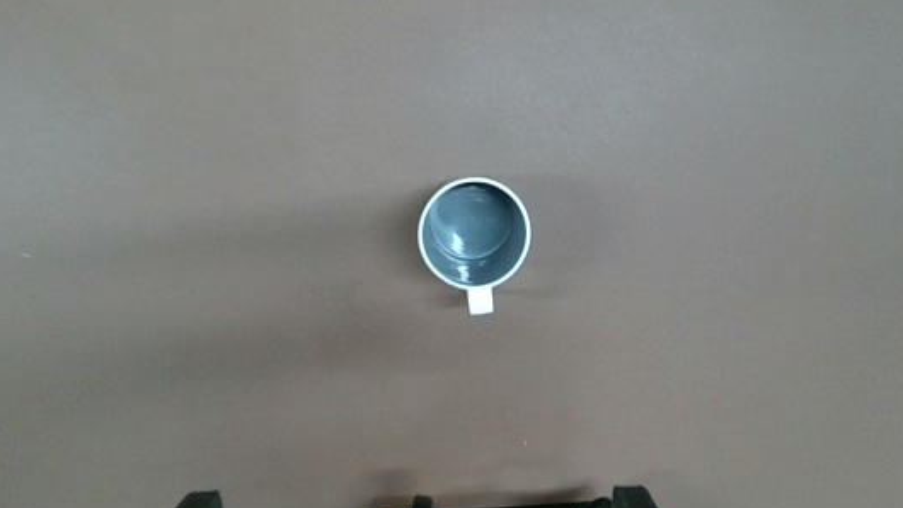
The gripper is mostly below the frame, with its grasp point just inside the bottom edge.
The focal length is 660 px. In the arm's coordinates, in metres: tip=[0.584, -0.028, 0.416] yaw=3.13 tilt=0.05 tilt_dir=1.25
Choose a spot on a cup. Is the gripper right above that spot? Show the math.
Cup: pixel (476, 222)
Spot straight below the gripper: (452, 252)
Error right in the picture ≈ 0.021 m
Error up in the picture ≈ 0.025 m
Picture right, in the arm's axes = (cos(yaw), sin(yaw)) = (cos(3.13), sin(3.13)) = (-1.000, 0.012)
Picture up, in the arm's axes = (-sin(yaw), cos(yaw)) = (-0.012, -1.000)
Move = error right · picture right + error up · picture up = 0.021 · (-1.000, 0.012) + 0.025 · (-0.012, -1.000) = (-0.021, -0.025) m
Goal = tip + move = (0.584, -0.028) + (-0.021, -0.025) = (0.563, -0.053) m
Length of the move = √((-0.021)² + (-0.025)²) = 0.033 m
Lined up (within 0.02 m)? 0.033 ≥ 0.02, so no
